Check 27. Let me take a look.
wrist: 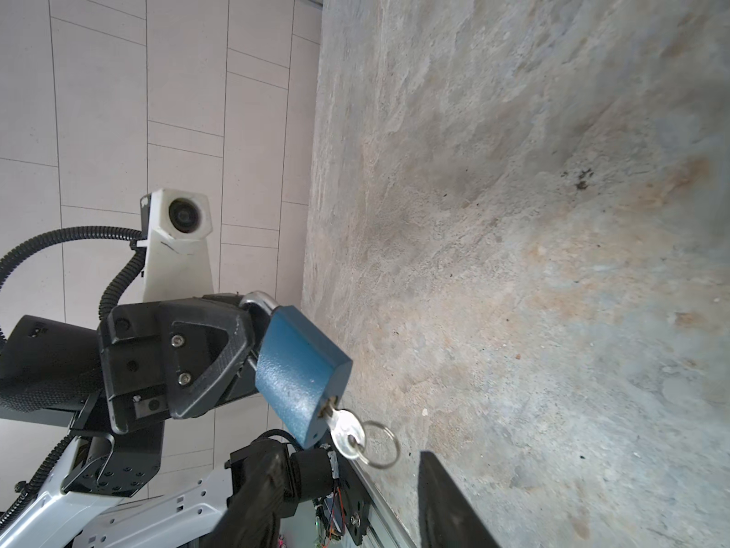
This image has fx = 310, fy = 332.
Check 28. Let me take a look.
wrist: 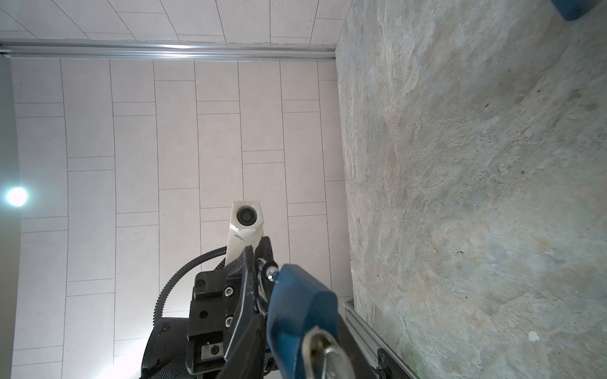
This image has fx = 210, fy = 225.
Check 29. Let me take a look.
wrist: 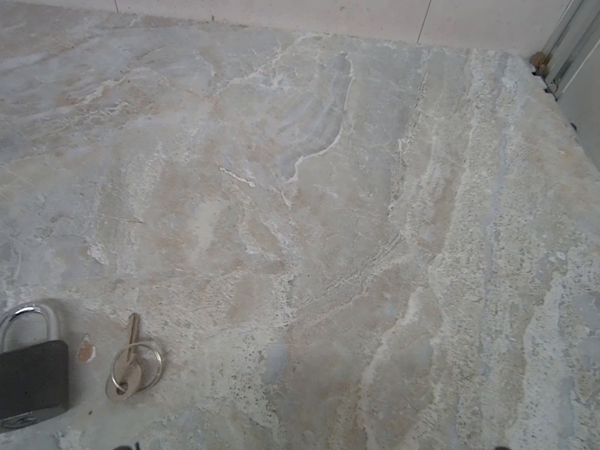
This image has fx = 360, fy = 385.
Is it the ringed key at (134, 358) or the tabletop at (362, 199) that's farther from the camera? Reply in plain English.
The farther one is the tabletop.
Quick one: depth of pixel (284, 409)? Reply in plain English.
The depth is 154 millimeters.
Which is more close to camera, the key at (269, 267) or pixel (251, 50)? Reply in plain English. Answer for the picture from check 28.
The key at (269, 267) is closer to the camera.
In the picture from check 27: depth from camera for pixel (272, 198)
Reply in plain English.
Its depth is about 672 millimeters.
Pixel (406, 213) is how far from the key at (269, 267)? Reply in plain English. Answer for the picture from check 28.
It comes to 283 millimeters.
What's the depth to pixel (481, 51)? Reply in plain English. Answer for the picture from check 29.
388 millimeters.
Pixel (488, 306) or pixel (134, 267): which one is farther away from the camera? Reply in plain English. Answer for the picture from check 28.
Looks like pixel (134, 267).
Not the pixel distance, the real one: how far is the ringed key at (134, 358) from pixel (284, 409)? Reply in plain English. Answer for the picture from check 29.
It's about 72 millimeters.
